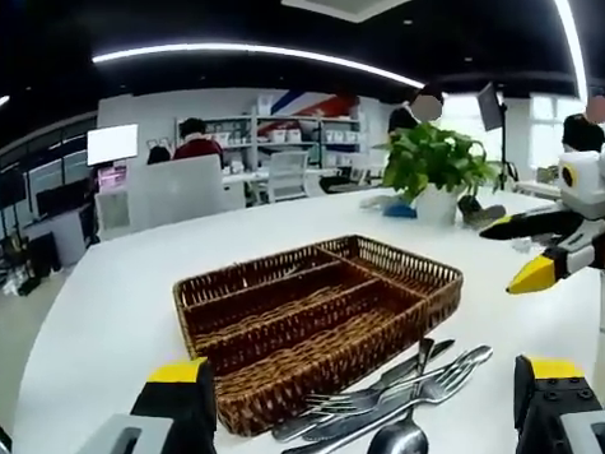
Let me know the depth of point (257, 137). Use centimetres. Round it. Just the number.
416
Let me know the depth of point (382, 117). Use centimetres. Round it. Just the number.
506
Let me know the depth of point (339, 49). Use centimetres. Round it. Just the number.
316
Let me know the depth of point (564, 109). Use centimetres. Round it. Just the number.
246
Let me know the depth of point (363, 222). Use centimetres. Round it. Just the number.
80
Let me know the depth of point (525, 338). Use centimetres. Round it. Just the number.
23
